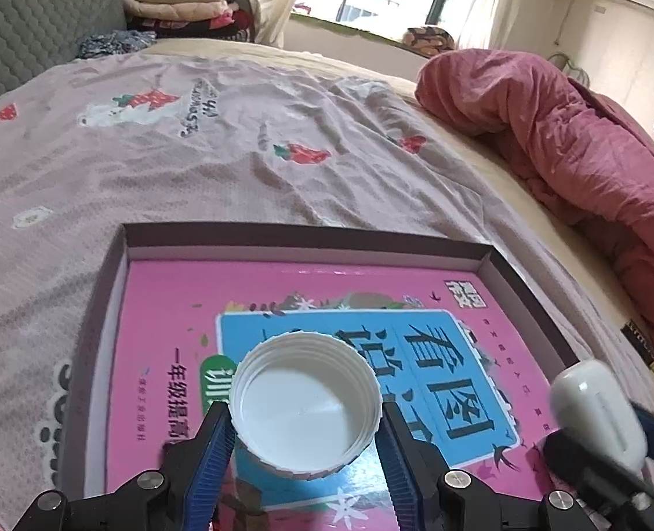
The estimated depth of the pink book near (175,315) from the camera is 19 cm.
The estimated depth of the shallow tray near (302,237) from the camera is 25 cm.
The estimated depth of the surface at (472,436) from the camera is 18 cm.
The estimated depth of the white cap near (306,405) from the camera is 12 cm.
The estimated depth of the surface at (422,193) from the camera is 42 cm.
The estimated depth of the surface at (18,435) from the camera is 11 cm.
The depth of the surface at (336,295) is 24 cm.
